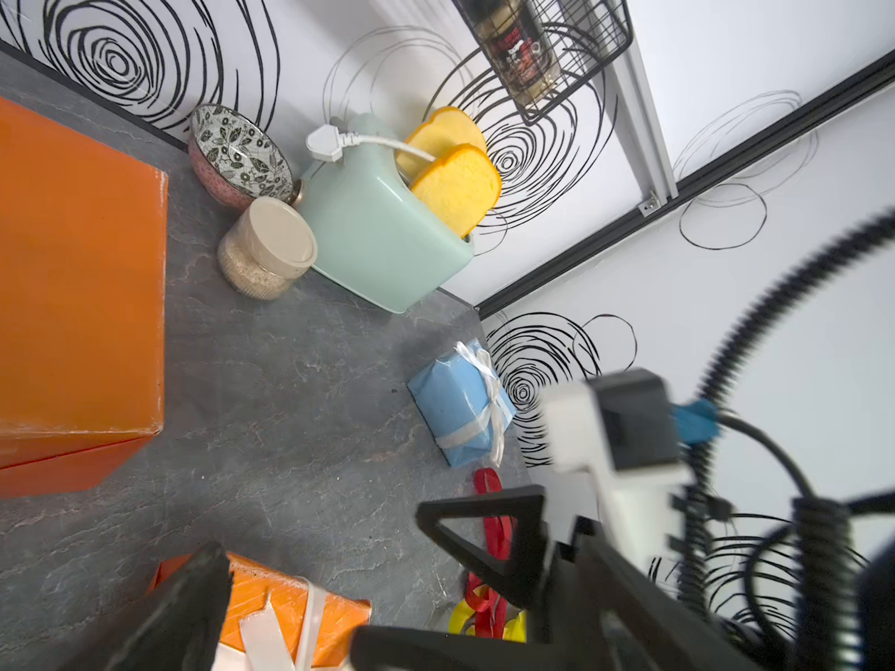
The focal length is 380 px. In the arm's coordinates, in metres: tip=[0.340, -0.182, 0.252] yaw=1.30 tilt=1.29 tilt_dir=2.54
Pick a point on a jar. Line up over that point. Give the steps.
Jar: pixel (269, 246)
Spot straight below the gripper: (97, 613)
Offset right in the image ≈ 0.005 m
Offset up in the image ≈ 0.268 m
Image right, in the arm's axes = (cos(yaw), sin(yaw)) = (cos(1.30), sin(1.30)) = (0.267, 0.964)
Image up, in the arm's axes = (-sin(yaw), cos(yaw)) = (-0.964, 0.267)
Move = offset right × image right + offset up × image up = 0.005 × (0.267, 0.964) + 0.268 × (-0.964, 0.267) = (-0.257, 0.076) m
Target = tip + move = (0.340, -0.182) + (-0.257, 0.076) = (0.083, -0.106) m
Length of the move = √((-0.257)² + 0.076²) = 0.268 m
Already lined up (within 0.02 m)? 0.268 ≥ 0.02, so no
